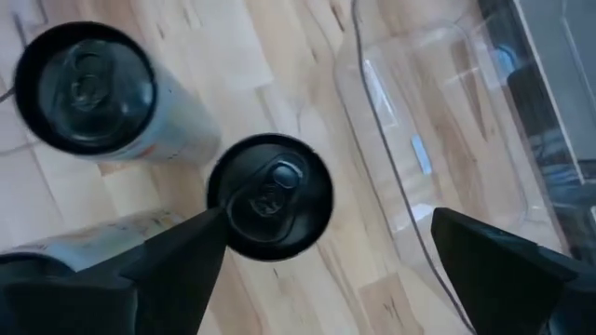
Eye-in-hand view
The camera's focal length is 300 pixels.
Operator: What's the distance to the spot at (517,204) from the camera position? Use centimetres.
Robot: about 31.0 centimetres
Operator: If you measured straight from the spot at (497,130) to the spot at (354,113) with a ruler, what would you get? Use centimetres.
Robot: about 15.3 centimetres
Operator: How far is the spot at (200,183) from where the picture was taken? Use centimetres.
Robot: about 27.7 centimetres
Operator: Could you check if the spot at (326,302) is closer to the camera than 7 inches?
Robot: no
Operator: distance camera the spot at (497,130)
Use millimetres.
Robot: about 310 millimetres
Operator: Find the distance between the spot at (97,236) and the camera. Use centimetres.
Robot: about 15.4 centimetres
